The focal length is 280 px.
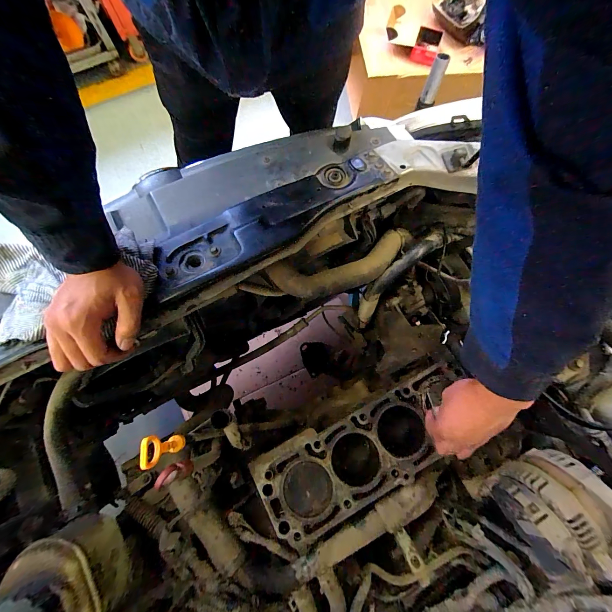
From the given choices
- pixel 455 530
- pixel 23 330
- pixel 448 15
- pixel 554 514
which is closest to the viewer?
pixel 23 330

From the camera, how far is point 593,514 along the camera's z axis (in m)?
0.401

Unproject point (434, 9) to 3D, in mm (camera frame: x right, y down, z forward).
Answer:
(569, -1318, 1230)

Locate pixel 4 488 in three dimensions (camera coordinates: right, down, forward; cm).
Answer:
(-37.1, 22.5, 34.1)

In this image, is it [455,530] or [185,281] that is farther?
[455,530]

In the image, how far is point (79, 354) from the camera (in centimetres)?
30.3

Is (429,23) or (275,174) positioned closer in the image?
(275,174)

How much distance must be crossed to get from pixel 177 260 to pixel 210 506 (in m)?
0.394

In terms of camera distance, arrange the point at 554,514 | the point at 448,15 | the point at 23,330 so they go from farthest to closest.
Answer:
the point at 448,15
the point at 554,514
the point at 23,330

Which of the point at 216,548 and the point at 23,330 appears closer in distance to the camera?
the point at 23,330

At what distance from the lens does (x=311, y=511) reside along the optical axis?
1.493 feet

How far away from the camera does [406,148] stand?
1.455 ft

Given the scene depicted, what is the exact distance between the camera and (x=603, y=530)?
1.326 feet

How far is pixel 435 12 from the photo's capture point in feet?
4.037

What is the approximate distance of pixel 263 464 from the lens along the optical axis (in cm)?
47.5

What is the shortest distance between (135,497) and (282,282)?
477mm

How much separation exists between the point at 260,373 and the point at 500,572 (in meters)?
0.845

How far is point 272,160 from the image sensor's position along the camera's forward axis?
45.3 cm

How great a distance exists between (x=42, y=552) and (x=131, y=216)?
426 mm

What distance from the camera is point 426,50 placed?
1.214m

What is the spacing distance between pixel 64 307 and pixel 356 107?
5.321ft

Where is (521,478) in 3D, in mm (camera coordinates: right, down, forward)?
(360, 288, 462)

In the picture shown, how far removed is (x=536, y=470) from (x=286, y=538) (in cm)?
42.5
